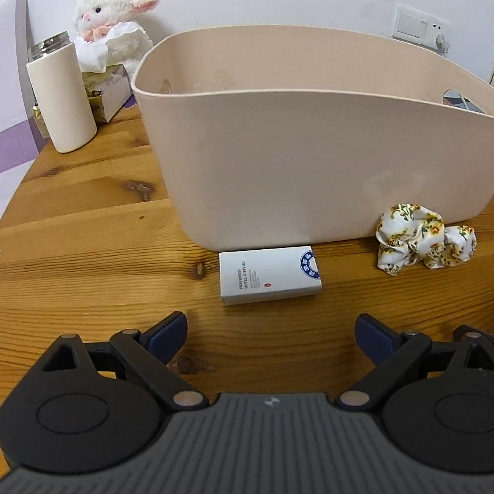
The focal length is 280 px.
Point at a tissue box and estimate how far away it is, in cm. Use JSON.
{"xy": [107, 91], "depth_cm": 29.8}
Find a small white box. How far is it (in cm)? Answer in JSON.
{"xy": [270, 275], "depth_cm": 16.7}
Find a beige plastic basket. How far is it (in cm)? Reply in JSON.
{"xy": [310, 151], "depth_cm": 11.9}
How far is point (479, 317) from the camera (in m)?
0.167
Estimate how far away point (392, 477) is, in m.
0.034
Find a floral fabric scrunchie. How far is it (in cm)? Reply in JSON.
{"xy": [423, 239], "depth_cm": 15.2}
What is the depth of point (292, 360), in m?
0.151
